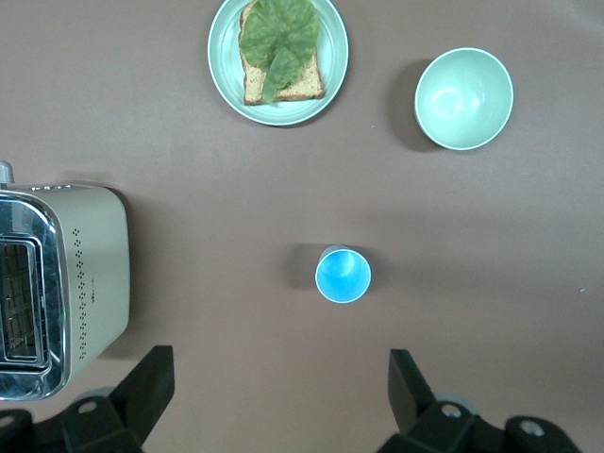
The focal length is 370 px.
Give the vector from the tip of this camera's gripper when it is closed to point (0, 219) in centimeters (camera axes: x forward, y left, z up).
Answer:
(23.0, 32.0, 7.4)

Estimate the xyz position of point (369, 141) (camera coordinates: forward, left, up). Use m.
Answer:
(0.558, -0.098, 0.137)

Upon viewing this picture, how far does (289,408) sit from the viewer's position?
24.90 inches

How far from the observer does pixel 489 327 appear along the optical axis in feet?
2.00

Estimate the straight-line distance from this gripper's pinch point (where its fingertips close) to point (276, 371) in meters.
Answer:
0.49

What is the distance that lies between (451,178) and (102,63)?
55.5 cm

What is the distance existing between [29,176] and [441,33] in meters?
0.66

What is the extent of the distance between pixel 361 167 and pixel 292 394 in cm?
40.1

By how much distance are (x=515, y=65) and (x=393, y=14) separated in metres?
0.20

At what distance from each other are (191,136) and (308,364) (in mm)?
417

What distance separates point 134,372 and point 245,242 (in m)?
0.46

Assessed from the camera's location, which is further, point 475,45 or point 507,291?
point 507,291

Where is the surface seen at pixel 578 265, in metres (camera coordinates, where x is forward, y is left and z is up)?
(0.592, -0.447, -0.057)

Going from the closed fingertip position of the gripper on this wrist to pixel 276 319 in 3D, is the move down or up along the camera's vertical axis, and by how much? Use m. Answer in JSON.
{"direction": "down", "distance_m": 0.085}

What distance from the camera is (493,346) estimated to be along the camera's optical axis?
0.61 m

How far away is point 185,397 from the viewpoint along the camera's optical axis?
0.63 metres

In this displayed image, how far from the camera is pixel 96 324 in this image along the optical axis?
48.4 cm

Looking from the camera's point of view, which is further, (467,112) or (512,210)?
(512,210)

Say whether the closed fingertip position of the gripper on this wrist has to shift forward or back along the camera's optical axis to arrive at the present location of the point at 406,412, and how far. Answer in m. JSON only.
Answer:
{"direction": "back", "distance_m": 0.040}

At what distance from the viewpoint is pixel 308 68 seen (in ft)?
1.70

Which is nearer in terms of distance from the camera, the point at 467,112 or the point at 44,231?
the point at 44,231

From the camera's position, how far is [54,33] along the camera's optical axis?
53.1cm

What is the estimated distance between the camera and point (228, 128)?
55.4 cm

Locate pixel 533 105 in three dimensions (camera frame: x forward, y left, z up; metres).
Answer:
(0.550, -0.347, 0.190)

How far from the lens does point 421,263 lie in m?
0.59

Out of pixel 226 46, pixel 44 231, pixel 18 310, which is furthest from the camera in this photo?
pixel 226 46

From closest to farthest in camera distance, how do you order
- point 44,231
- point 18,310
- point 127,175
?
1. point 44,231
2. point 18,310
3. point 127,175
